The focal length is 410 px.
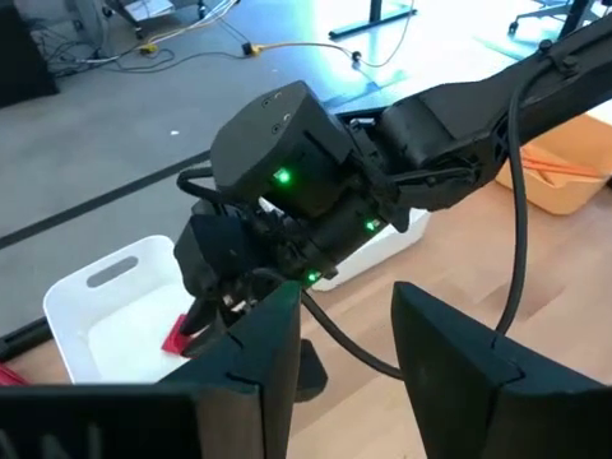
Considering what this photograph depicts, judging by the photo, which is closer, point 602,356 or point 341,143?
point 341,143

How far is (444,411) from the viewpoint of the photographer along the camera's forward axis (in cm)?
7.6

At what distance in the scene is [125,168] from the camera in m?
1.970

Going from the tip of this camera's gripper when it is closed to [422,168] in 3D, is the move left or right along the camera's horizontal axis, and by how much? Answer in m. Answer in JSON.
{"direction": "right", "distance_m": 0.064}

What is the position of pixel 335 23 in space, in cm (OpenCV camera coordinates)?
(21.6, -148.5, 297.8)

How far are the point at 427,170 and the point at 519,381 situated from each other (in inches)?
8.55

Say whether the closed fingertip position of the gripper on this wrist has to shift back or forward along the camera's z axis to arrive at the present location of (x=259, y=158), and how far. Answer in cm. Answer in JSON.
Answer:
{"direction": "forward", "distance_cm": 12.3}

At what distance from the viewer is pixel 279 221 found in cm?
30.3

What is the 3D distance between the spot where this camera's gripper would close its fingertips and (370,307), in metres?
0.389

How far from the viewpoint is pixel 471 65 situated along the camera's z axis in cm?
255.3

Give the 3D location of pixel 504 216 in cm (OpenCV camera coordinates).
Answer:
(27.8, -1.9, 57.8)

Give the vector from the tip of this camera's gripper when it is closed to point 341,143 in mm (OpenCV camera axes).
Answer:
(11, -73, 146)

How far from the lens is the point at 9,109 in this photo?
235.6 cm

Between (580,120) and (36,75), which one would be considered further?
(36,75)

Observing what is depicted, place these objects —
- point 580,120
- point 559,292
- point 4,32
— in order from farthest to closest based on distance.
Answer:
point 4,32 > point 580,120 > point 559,292

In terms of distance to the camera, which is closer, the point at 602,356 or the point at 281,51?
the point at 602,356

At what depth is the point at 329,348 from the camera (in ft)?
1.489

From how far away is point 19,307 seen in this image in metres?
1.471

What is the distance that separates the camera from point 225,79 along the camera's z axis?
2.498 m

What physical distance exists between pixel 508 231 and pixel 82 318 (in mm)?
543

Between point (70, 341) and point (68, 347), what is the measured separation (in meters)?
0.021

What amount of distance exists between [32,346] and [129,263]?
5.68 inches

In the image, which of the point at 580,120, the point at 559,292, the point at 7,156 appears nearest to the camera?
the point at 559,292

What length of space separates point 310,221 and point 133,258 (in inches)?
10.46

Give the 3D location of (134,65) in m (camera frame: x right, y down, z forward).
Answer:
(-1.092, -1.044, 2.624)

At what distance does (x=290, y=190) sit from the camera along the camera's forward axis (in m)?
0.252

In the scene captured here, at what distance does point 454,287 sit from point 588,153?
1.035 feet
